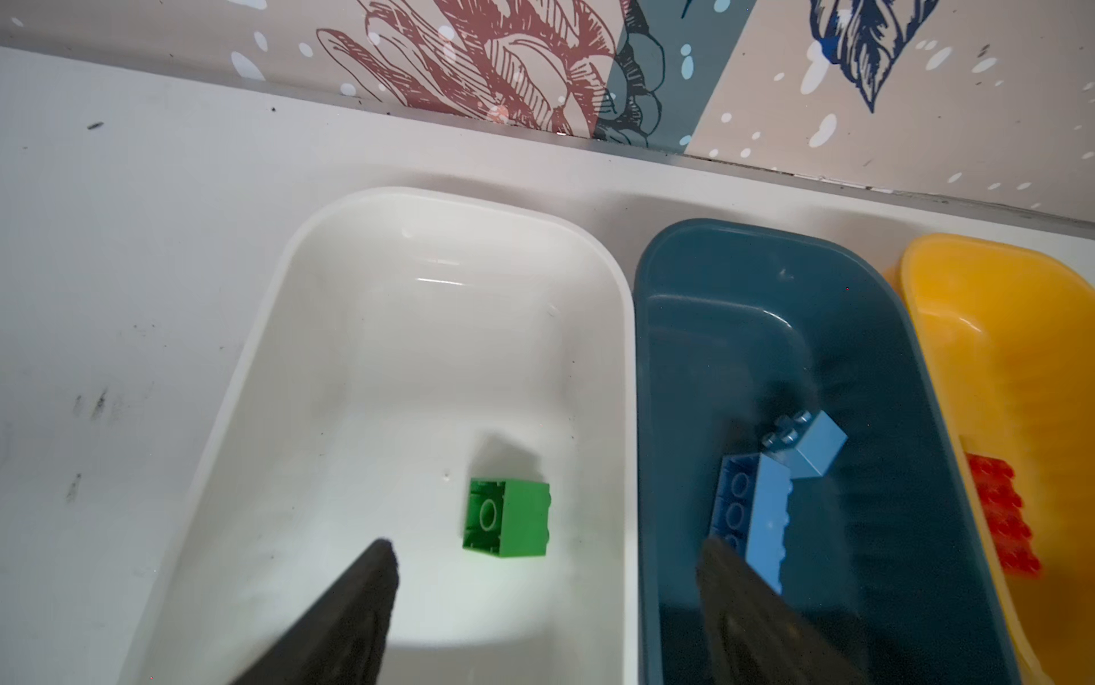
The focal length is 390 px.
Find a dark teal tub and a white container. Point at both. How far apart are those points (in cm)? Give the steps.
Dark teal tub: at (773, 326), depth ≈ 27.4 cm
White container: at (439, 358), depth ≈ 22.9 cm
Gap in the image plane ≈ 22.6 cm
Depth gap = 27.4 - 22.9 = 4.5 cm
Distance = √(gap in the image plane² + depth gap²) = √(22.6² + 4.5²) = 23.0 cm
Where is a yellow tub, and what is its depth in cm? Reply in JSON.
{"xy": [1001, 307], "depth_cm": 28.9}
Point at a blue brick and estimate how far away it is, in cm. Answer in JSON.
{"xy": [807, 438], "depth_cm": 21.7}
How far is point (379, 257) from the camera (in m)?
0.22
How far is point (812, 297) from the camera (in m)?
0.25
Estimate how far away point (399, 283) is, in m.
0.24
